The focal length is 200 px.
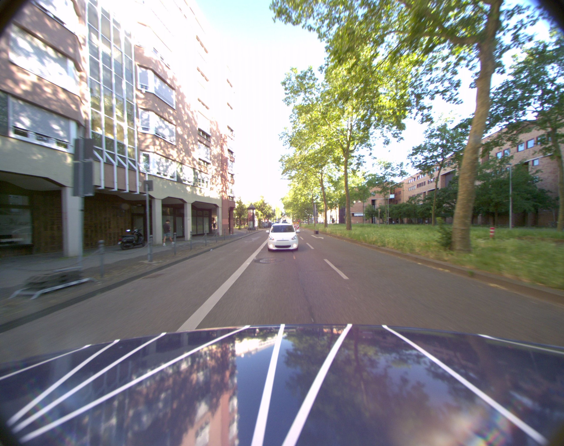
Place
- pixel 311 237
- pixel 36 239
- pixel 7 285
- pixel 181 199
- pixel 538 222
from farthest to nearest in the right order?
pixel 538 222
pixel 311 237
pixel 181 199
pixel 36 239
pixel 7 285

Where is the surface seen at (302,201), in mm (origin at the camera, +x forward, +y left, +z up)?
(51777, -5148, 6144)

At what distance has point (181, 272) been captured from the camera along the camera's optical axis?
7.11m

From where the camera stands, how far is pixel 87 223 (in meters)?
11.5

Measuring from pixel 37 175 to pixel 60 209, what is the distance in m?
3.43

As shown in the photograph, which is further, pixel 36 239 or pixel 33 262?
pixel 36 239

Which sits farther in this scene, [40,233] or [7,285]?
[40,233]

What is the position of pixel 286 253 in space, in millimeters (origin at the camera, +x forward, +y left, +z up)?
(10322, -180, -1479)

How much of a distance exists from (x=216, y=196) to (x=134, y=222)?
24.1ft

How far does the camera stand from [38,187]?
336 inches

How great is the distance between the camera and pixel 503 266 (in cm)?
546

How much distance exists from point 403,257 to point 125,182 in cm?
1438

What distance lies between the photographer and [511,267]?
5.25 m

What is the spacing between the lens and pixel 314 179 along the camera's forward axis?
129ft

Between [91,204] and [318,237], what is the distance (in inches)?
657

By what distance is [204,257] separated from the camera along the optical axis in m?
10.1

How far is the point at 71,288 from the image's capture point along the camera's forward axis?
15.4 ft

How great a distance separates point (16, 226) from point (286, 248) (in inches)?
479

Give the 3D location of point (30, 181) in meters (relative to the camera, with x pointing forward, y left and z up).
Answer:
(8.03, 10.26, 1.76)

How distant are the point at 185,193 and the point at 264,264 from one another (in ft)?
37.5

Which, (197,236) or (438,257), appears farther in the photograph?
(197,236)

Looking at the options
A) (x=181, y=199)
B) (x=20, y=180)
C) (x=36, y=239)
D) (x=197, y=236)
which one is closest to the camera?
(x=20, y=180)

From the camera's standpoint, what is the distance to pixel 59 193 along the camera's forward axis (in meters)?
10.2
